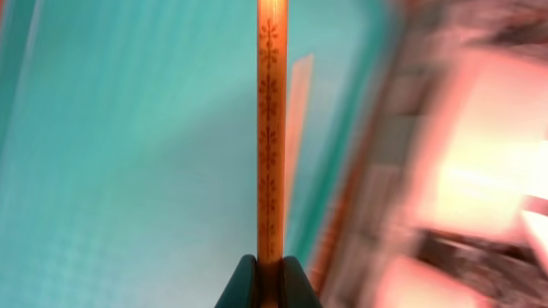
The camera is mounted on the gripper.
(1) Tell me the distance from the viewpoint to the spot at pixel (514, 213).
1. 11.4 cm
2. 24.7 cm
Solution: 2
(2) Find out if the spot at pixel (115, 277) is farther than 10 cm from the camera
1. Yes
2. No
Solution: 1
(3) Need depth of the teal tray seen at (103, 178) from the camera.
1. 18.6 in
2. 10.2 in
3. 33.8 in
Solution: 2
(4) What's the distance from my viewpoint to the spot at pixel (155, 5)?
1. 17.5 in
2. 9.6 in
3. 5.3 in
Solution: 2
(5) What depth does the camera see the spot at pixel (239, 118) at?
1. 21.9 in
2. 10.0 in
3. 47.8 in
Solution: 2
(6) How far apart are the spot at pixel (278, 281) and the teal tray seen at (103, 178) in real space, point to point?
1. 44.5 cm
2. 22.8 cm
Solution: 2
